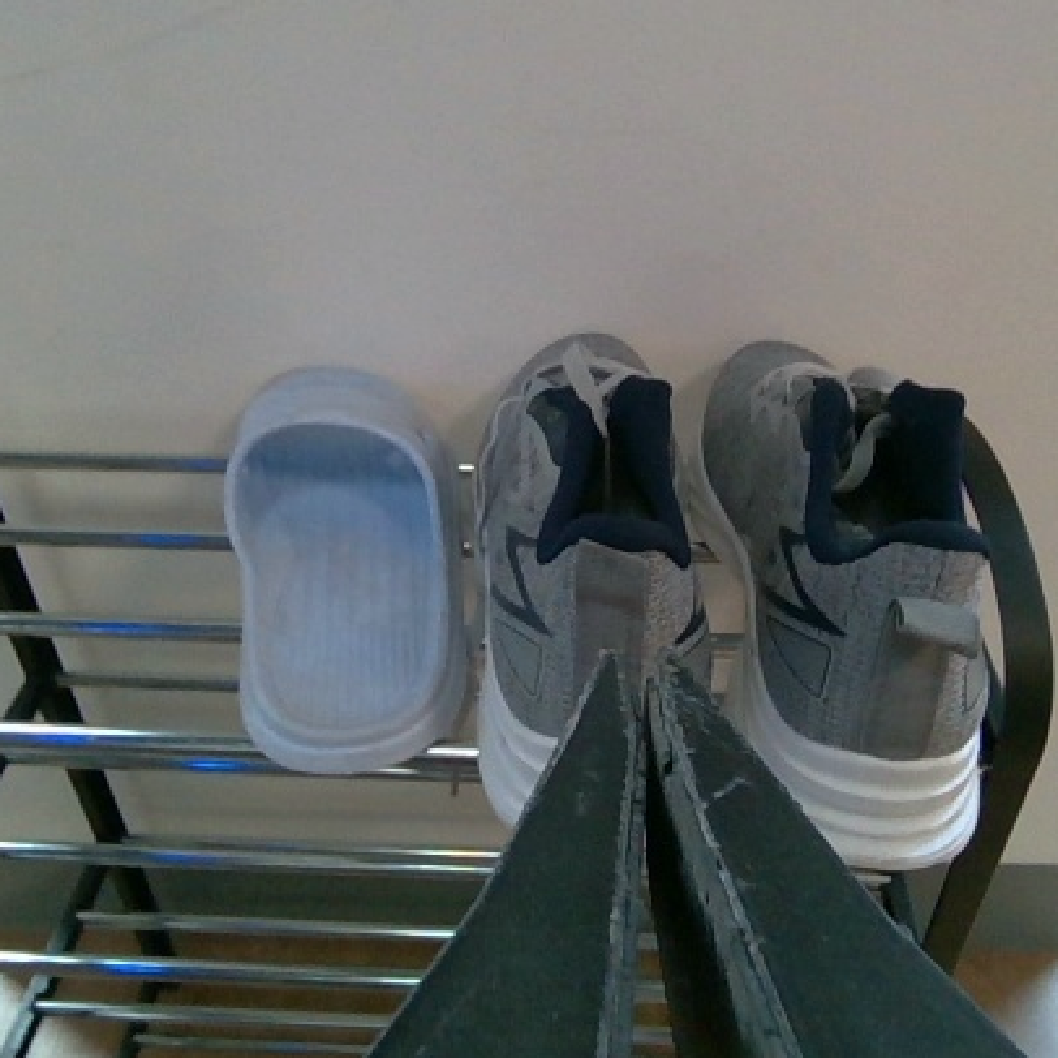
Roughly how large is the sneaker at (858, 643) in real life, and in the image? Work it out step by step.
True span ≈ 18.3 cm
Edges: (814, 356), (894, 869)
Span in the image = √((894 - 814)² + (869 - 356)²) = 519 px
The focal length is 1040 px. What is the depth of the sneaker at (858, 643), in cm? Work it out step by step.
Depth = focal length · true span / span in the image = 1040 · 18.3 / 519 = 36.7 cm
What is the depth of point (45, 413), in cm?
54.1
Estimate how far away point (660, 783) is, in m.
0.084
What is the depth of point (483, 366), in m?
0.526
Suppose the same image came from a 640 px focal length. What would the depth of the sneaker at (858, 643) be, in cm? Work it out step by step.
Depth = focal length · true span / span in the image = 640 · 18.3 / 519 = 22.6 cm
